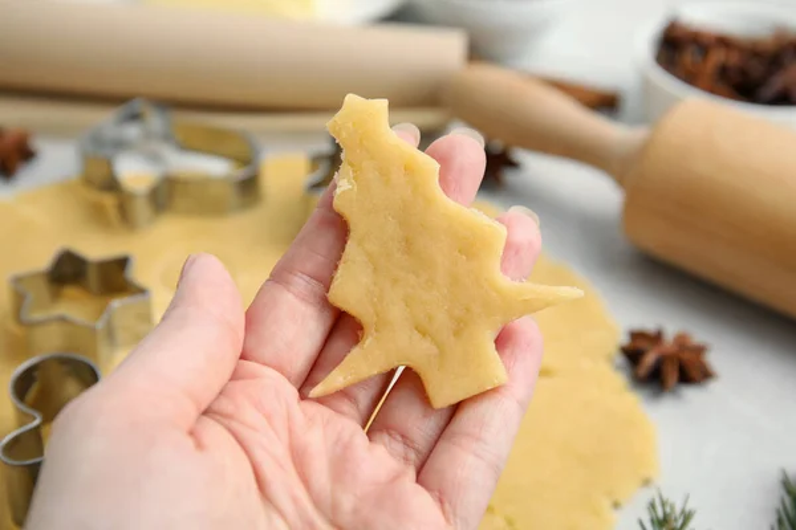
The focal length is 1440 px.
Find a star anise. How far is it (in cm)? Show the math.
Pixel: (666, 358)
Opposite edges: (622, 347), (713, 371)
Span in the image = sqrt((713 - 622)^2 + (371 - 347)^2) = 94 px
Actual span ≈ 3.2 cm
Depth = focal length * actual span / span in the image = 1440 * 3.2 / 94 = 49.0 cm
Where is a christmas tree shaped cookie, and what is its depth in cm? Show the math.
Pixel: (419, 268)
Opposite edges: (348, 96), (470, 395)
Span in the image = sqrt((470 - 348)^2 + (395 - 96)^2) = 323 px
Actual span ≈ 9.0 cm
Depth = focal length * actual span / span in the image = 1440 * 9.0 / 323 = 40.1 cm
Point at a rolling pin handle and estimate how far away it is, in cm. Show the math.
Pixel: (539, 119)
Opposite edges: (449, 82), (634, 157)
Span in the image = sqrt((634 - 449)^2 + (157 - 82)^2) = 200 px
Actual span ≈ 7.9 cm
Depth = focal length * actual span / span in the image = 1440 * 7.9 / 200 = 56.9 cm
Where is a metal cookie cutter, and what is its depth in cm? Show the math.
Pixel: (170, 184)
Opposite edges: (80, 147), (258, 182)
Span in the image = sqrt((258 - 80)^2 + (182 - 147)^2) = 181 px
Actual span ≈ 7.1 cm
Depth = focal length * actual span / span in the image = 1440 * 7.1 / 181 = 56.5 cm
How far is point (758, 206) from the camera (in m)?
0.51
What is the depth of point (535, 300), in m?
0.40
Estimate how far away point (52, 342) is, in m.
0.48
